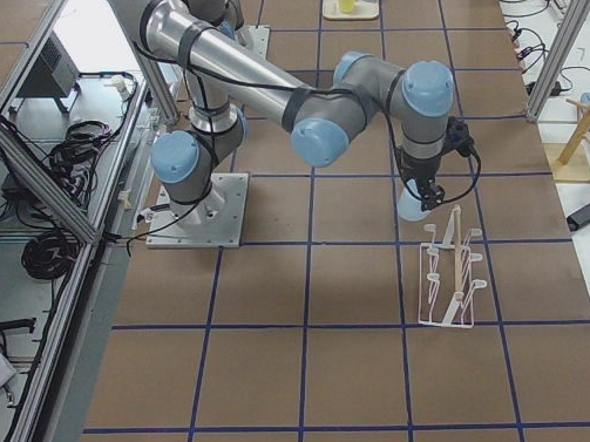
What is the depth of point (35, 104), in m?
2.40
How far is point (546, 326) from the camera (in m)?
1.06
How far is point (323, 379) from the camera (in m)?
1.00
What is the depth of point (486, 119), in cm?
141.4
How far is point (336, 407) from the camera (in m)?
0.97
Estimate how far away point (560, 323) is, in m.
1.06
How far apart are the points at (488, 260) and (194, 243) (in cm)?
79.4
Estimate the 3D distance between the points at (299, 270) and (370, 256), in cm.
19.1
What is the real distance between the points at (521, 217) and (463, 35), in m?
0.84
